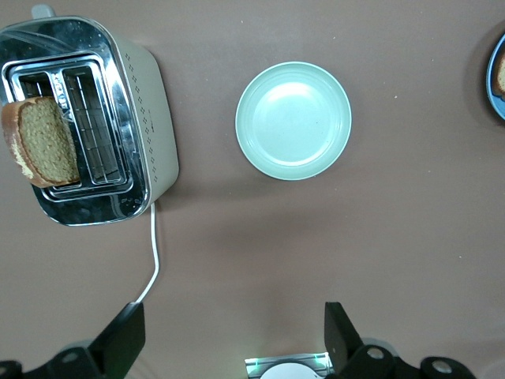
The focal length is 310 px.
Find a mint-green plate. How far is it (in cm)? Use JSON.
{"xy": [293, 110], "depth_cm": 53.4}
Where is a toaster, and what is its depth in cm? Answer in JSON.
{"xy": [102, 78], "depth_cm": 35.4}
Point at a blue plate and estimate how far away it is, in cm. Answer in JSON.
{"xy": [493, 98], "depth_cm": 52.3}
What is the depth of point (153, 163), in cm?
41.8
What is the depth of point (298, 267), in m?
0.621
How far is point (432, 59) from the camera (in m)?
0.518
